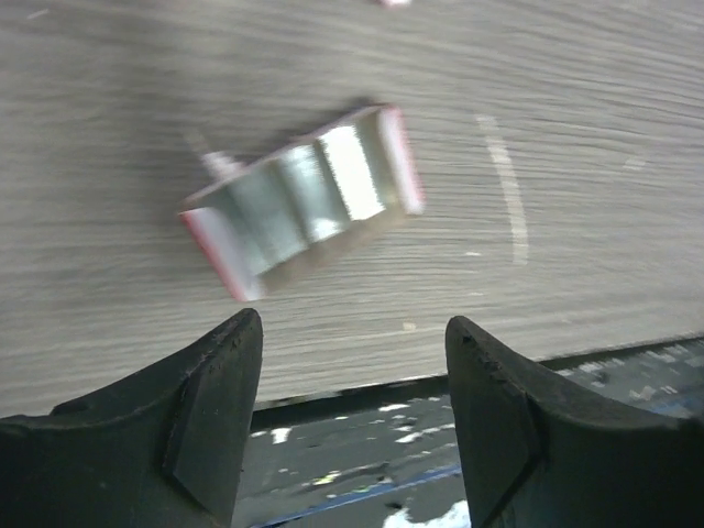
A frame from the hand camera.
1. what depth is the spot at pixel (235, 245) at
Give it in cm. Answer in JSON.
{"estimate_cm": 16.1}
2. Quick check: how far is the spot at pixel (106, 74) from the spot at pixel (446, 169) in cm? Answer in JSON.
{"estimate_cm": 11.6}
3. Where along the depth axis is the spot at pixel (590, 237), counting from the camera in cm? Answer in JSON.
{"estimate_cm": 23.5}
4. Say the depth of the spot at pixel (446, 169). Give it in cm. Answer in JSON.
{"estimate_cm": 18.1}
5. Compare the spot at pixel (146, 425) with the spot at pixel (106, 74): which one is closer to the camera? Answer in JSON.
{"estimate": "spot at pixel (146, 425)"}
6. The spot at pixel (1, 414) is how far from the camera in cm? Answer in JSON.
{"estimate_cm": 15.6}
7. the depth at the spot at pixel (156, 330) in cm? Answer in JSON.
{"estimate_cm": 16.4}
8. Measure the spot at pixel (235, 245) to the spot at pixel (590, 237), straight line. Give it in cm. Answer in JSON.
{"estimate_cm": 17.4}
